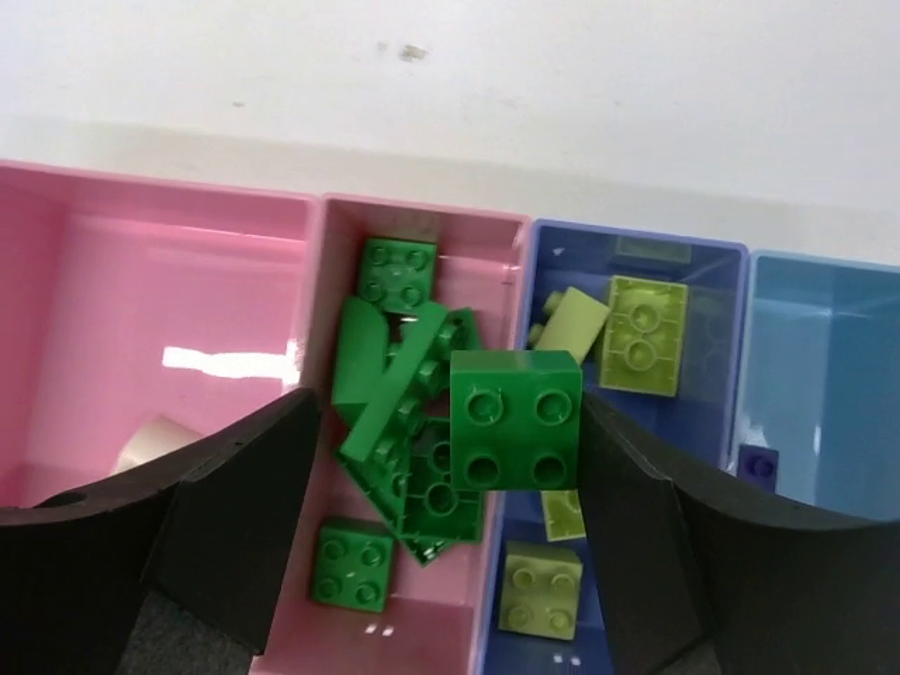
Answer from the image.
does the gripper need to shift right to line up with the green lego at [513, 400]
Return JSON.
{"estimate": true}

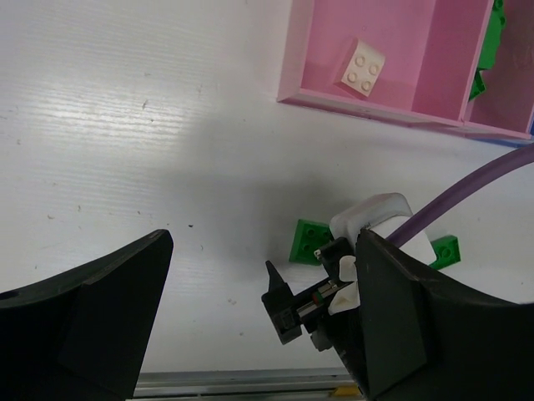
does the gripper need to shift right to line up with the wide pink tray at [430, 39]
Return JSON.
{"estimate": true}

